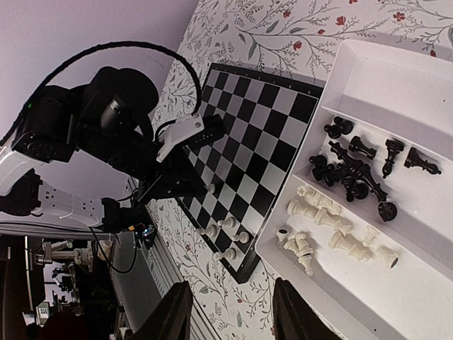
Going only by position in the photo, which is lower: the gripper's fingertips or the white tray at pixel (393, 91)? the gripper's fingertips
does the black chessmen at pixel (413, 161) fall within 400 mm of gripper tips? yes
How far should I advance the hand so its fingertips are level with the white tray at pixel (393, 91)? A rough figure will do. 149 mm
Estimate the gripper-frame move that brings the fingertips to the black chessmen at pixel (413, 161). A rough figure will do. right by 163 mm; up by 21 mm; forward by 94 mm
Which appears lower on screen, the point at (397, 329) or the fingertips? the point at (397, 329)
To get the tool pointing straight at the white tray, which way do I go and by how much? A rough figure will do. right by 168 mm; up by 74 mm
